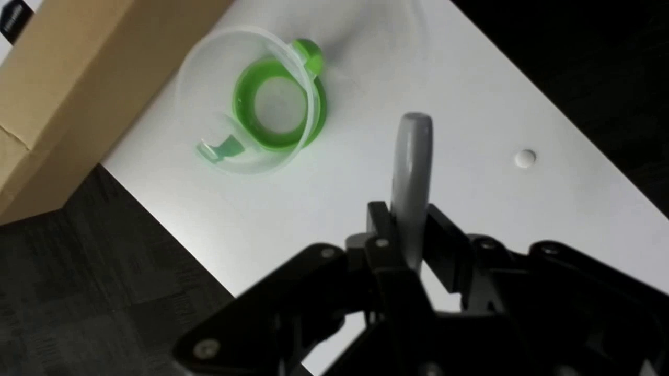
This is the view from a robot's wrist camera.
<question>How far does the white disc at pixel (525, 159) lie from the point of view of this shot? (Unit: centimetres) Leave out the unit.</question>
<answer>27.6</answer>
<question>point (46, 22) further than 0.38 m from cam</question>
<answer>No</answer>
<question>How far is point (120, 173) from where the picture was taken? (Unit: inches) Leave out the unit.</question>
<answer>13.5</answer>
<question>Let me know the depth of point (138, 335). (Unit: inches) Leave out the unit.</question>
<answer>46.3</answer>
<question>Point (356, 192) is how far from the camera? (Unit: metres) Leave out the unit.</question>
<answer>0.309</answer>
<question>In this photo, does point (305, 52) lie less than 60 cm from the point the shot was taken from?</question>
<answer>Yes</answer>
